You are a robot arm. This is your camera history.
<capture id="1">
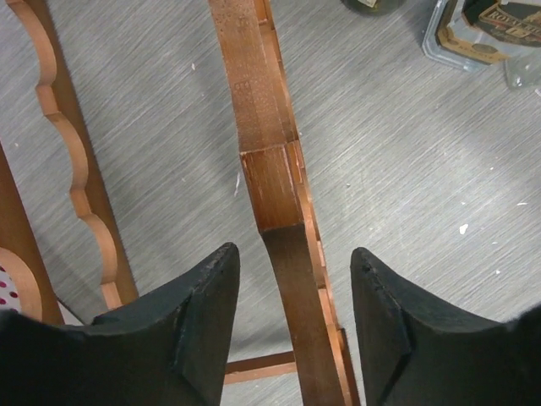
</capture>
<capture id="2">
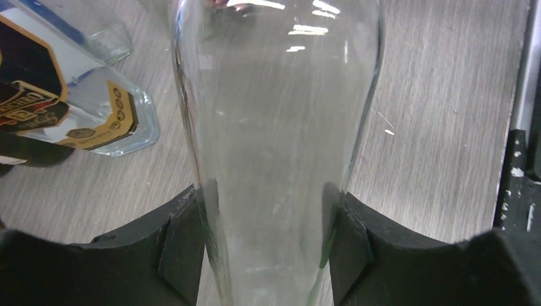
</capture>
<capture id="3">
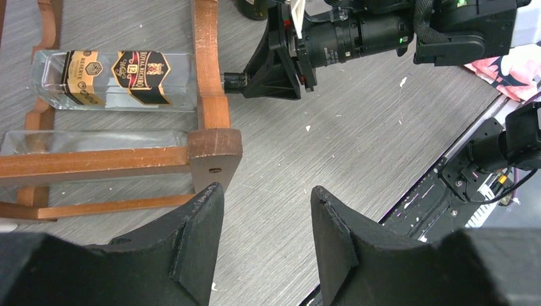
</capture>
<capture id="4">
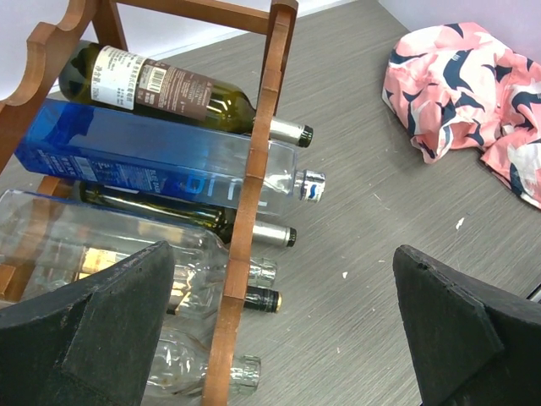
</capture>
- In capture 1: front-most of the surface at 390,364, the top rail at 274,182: the surface at 390,364
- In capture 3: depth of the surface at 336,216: 0.09 m
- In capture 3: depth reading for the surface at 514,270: 0.03 m
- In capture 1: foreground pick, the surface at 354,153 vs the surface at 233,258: the surface at 233,258
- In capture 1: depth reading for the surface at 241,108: 0.12 m
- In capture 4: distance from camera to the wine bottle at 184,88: 0.41 m
